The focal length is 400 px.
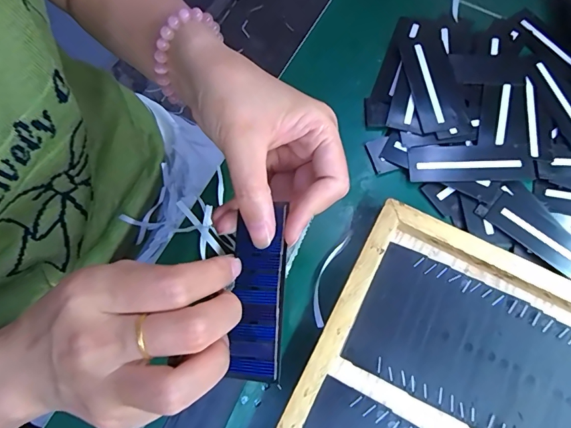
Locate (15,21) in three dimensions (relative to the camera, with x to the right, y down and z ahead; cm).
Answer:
(-15.3, -11.0, 22.8)

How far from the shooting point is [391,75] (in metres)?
0.35

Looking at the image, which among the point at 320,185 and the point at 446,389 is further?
the point at 446,389

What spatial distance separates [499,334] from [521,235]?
76 mm

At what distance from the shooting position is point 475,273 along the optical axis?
0.984 ft

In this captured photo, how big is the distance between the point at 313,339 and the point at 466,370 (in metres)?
0.10

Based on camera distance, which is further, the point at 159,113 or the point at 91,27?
the point at 159,113

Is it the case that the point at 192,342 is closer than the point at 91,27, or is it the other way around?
the point at 192,342

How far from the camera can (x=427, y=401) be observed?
0.889ft

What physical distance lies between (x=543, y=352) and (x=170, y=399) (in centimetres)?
25.4

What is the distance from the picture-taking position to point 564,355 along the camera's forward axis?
27.4 cm

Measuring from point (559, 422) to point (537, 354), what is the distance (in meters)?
0.04

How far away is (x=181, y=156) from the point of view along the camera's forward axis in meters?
0.45

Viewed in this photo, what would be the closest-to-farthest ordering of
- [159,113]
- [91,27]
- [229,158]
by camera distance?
[229,158] → [91,27] → [159,113]

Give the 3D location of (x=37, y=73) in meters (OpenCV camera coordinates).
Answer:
(-0.154, -0.087, 0.250)

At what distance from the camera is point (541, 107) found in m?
0.34

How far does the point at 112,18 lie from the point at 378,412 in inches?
13.23

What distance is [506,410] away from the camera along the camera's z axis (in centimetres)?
26.5

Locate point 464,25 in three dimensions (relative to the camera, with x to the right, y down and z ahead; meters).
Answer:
(0.162, -0.171, 0.365)

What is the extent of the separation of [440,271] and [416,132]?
4.53 inches

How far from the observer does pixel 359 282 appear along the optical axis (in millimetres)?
281

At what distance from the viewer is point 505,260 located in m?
0.28

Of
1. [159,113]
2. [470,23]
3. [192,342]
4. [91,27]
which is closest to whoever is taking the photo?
[192,342]
